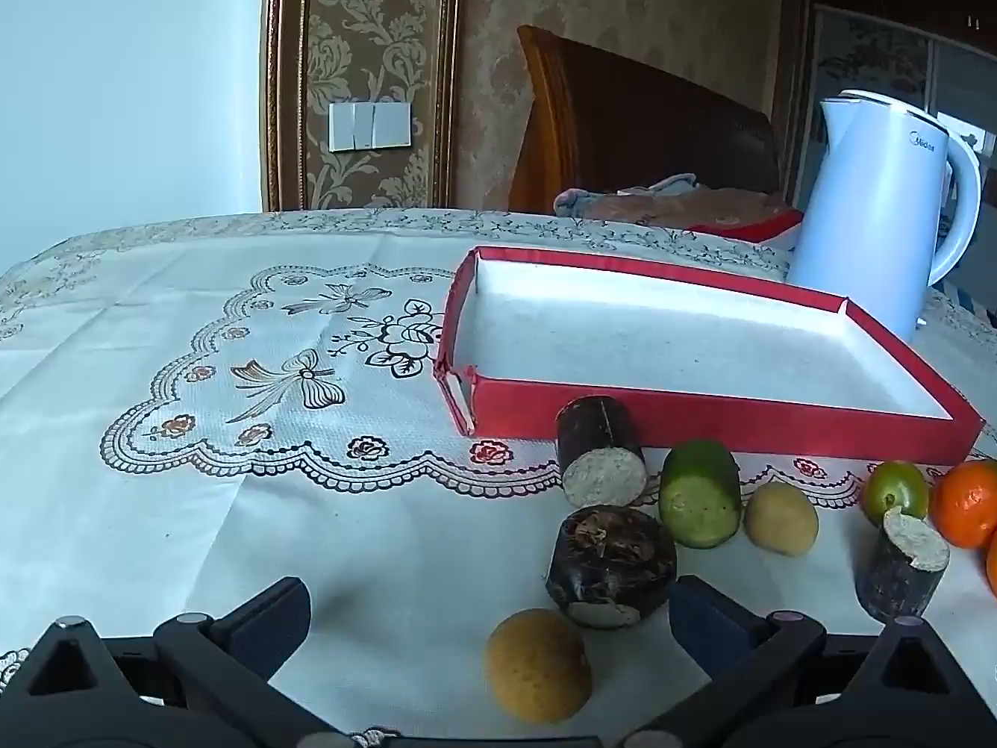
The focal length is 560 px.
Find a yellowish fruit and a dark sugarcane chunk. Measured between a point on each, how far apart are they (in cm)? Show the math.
Yellowish fruit: pixel (780, 518), depth ≈ 18.7 cm
Dark sugarcane chunk: pixel (601, 452), depth ≈ 19.7 cm
Difference across the image ≈ 7.3 cm
Depth difference = 19.7 - 18.7 = 1.0 cm
Distance = √(difference across the image² + depth difference²) = √(7.3² + 1.0²) = 7.4 cm
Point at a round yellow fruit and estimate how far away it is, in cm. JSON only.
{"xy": [538, 664], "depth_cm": 13.0}
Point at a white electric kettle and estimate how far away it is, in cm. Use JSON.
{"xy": [883, 204], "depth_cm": 37.1}
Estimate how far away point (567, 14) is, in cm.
109.3
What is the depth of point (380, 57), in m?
0.805
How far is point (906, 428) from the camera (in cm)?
23.5
